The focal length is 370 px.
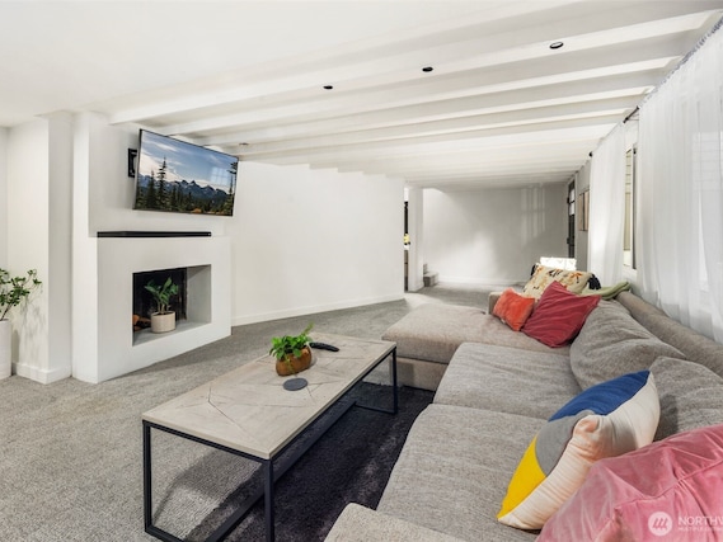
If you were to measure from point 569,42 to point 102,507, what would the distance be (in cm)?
317

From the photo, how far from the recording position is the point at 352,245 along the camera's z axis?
6.07 m

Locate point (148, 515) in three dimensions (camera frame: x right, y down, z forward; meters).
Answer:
(-0.85, 0.97, 1.47)

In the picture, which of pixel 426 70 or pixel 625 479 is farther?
pixel 426 70

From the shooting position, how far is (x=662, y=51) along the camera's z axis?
2.11m

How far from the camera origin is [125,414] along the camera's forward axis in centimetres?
243

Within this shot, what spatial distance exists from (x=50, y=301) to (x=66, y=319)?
0.20m

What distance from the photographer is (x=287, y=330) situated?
459 cm

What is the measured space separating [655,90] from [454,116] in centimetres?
128

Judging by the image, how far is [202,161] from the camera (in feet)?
12.1

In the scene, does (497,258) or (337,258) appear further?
(497,258)

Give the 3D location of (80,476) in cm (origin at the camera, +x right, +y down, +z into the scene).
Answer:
(-137, 100, 180)

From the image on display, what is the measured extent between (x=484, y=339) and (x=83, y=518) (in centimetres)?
235

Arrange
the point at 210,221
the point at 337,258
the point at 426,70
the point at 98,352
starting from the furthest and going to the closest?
1. the point at 337,258
2. the point at 210,221
3. the point at 98,352
4. the point at 426,70

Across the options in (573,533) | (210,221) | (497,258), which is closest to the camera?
(573,533)

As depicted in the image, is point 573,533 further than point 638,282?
No

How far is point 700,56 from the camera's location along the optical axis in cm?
178

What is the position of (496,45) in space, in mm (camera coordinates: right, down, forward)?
(710, -1194, 1966)

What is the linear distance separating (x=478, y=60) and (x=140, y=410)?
3.06m

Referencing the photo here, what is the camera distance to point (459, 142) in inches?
153

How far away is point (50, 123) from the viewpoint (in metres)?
2.92

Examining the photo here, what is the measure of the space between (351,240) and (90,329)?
380 cm

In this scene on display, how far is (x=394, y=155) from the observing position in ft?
14.5
